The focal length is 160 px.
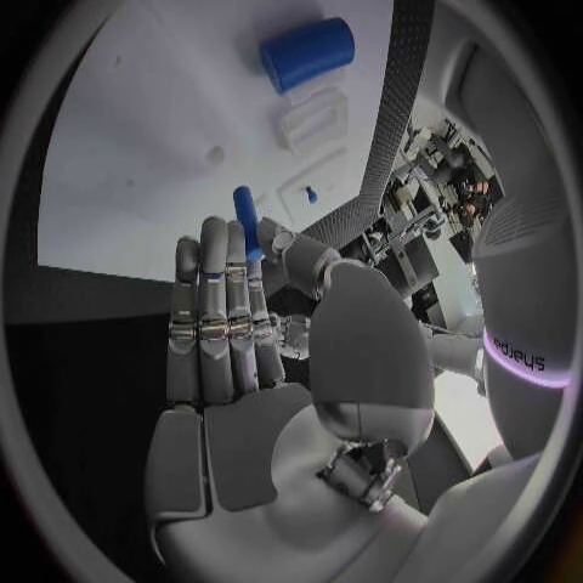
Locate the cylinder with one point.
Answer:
[305,55]

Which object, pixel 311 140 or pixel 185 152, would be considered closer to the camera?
pixel 185 152

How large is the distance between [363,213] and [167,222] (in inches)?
19.98

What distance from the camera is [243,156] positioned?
0.136 metres

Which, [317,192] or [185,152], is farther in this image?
[317,192]

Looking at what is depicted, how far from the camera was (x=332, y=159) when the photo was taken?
19.5cm

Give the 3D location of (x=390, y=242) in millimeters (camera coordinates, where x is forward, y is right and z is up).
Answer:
(1173, 848, 321)

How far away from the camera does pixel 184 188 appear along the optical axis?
128 millimetres

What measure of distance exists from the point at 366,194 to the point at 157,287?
485 mm

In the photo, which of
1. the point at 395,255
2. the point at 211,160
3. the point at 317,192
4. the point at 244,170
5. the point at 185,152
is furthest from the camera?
the point at 395,255

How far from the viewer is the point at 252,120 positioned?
109mm

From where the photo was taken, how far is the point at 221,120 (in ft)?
0.315

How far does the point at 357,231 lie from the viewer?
605mm

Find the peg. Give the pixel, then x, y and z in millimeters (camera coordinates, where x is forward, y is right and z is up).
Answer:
(248, 224), at (121, -32, 42)

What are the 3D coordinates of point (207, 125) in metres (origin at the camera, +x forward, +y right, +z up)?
(0.093, -0.065, 0.105)

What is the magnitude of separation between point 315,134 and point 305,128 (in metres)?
0.017

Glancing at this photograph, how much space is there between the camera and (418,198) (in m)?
1.179

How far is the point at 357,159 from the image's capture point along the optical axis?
0.714ft
